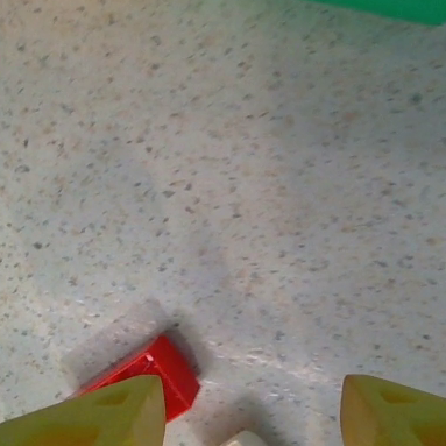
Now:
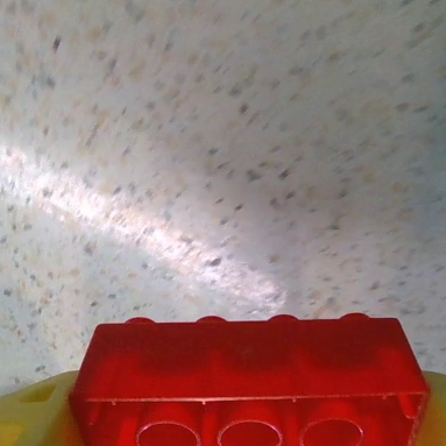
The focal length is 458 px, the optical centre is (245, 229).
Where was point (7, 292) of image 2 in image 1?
[24, 333]
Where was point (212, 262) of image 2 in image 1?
[159, 268]
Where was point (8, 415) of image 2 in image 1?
on the gripper
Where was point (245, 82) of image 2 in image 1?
[144, 132]
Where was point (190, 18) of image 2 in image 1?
[101, 102]
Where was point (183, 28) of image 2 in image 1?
[98, 110]
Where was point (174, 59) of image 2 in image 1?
[97, 131]
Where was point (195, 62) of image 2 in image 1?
[110, 129]
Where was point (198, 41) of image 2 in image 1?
[109, 115]
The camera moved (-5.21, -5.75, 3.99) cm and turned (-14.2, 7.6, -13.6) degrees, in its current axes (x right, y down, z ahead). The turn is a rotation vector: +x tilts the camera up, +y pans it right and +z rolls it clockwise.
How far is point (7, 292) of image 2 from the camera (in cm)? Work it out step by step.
Same point in image 1: (24, 333)
Lens distortion: small
Without the rotation = (24, 333) rotated by (14.2, -7.6, 13.6) degrees = (-59, 157)
Shift in y = 157 - 292 = -135 px
Pixels from centre = 157 - 229 = -72 px
Depth = (focal length * move down - pixels from centre * move ahead) / shift = (458 * (-5.75) - (-72) * 3.99) / (-135) = (-2633.5 - (-287.28)) / (-135) = -2346.22 / (-135) = 17.4 cm
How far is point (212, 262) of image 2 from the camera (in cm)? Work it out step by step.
Same point in image 1: (159, 268)
Lens distortion: small
Without the rotation = (159, 268) rotated by (14.2, -7.6, 13.6) degrees = (99, 124)
Shift in y = 124 - 262 = -138 px
Pixels from centre = 124 - 229 = -105 px
Depth = (focal length * move down - pixels from centre * move ahead) / shift = (458 * (-5.75) - (-105) * 3.99) / (-138) = (-2633.5 - (-418.95)) / (-138) = -2214.55 / (-138) = 16.0 cm
